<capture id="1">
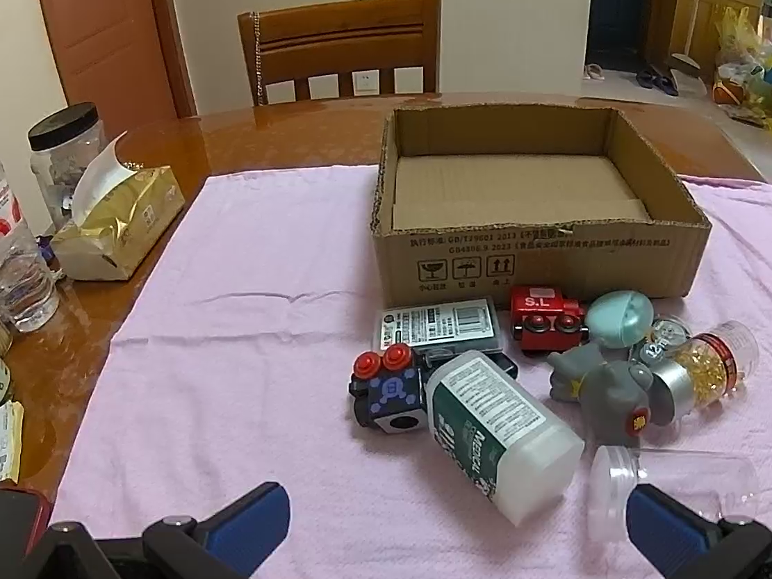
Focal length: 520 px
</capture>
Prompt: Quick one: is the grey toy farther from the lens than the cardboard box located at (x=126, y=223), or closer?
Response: closer

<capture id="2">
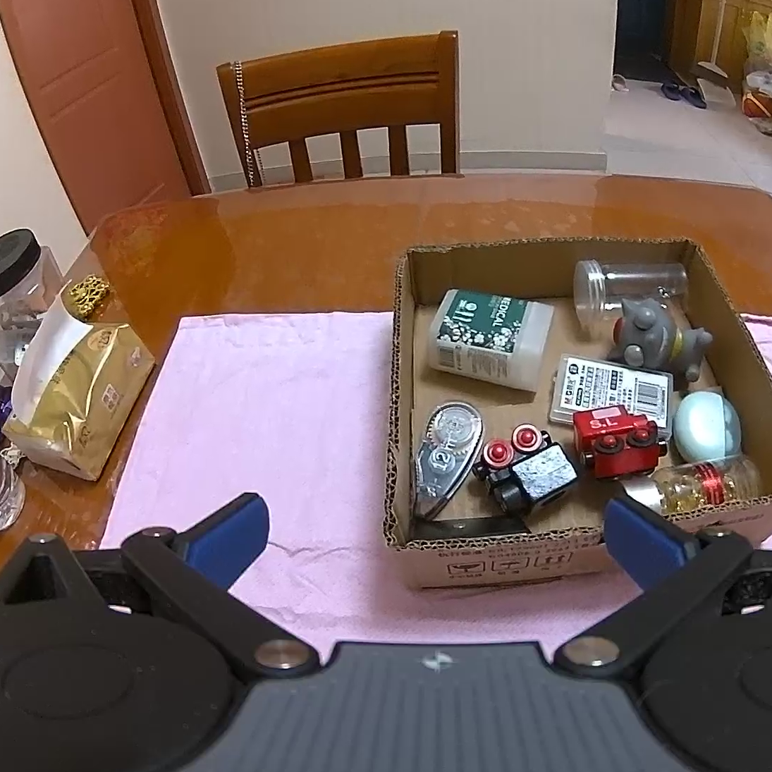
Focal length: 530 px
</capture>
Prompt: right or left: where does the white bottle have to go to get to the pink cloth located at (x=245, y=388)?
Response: left

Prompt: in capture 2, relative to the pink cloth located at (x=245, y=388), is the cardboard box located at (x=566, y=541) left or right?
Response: right

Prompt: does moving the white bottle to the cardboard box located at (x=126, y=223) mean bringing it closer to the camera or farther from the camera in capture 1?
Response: farther

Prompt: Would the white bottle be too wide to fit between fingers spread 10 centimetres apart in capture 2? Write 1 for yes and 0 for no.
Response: 0

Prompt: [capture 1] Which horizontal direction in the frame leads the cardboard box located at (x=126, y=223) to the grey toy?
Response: right

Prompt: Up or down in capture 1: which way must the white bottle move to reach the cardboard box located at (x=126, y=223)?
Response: up

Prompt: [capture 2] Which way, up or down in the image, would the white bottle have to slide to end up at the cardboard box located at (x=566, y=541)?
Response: down

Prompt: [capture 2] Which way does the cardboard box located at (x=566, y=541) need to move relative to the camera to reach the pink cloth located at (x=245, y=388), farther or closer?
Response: farther

